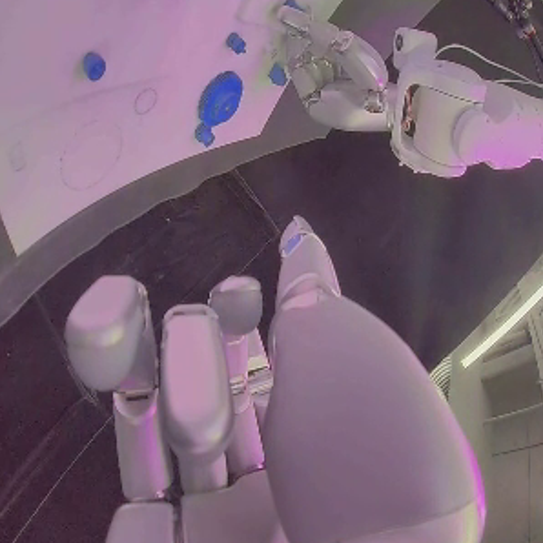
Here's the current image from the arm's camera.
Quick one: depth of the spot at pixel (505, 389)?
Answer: 1.783 m
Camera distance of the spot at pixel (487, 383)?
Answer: 1.953 m
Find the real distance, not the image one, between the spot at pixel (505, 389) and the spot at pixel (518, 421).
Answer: 0.351 m
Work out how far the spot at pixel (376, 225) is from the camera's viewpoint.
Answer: 1.013 m
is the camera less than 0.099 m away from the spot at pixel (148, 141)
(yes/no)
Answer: no
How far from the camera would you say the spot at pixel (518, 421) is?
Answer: 1.571 m
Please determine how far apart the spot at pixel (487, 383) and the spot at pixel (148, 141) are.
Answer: 3.256 m
